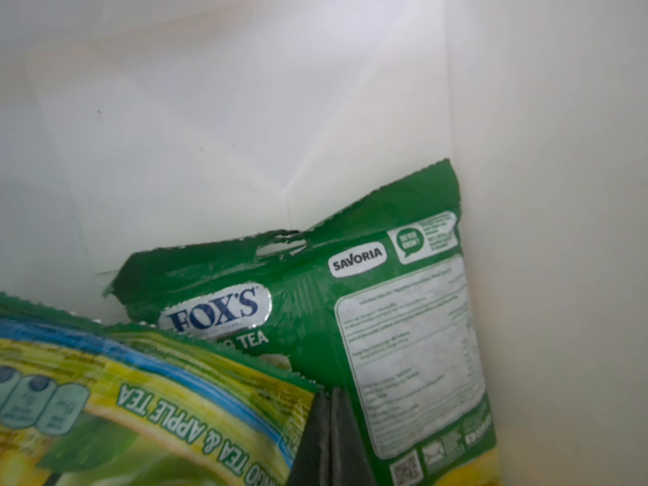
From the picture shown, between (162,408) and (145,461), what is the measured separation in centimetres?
1.3

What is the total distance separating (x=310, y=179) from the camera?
4.33 inches

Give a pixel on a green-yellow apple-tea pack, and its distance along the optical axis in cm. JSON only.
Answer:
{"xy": [114, 399], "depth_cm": 8.2}

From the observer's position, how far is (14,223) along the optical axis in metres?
0.100

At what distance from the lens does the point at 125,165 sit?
10.1 centimetres

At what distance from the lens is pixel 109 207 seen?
10.2cm

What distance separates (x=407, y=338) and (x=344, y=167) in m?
0.067

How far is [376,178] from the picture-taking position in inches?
4.44

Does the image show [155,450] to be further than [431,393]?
No

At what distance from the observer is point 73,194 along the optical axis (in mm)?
100

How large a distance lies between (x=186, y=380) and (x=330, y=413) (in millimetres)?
46

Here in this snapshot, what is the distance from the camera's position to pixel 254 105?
0.104 m

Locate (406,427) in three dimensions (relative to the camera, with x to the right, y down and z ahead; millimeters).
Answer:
(31, 65, 100)

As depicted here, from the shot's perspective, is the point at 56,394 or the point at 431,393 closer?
the point at 56,394

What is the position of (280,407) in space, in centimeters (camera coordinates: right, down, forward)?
(-1.5, 5.2, 9.1)

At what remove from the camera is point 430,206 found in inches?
4.18
